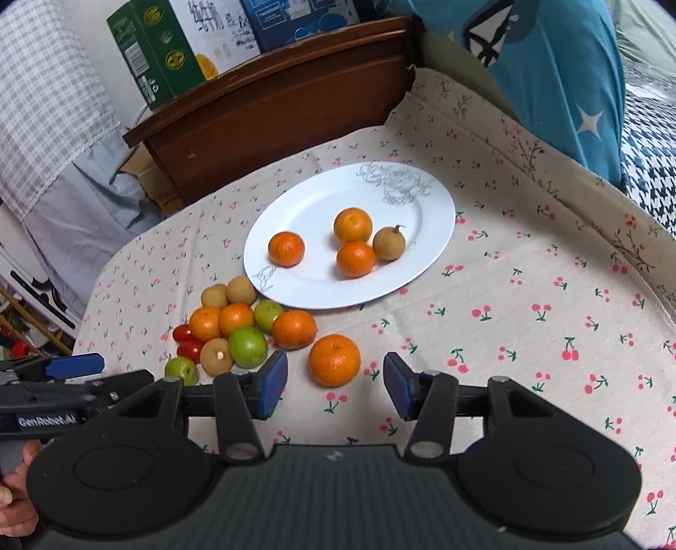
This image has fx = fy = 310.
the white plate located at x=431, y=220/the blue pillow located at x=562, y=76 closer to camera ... the blue pillow
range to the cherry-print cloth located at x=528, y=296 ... 19cm
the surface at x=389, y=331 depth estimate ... 21cm
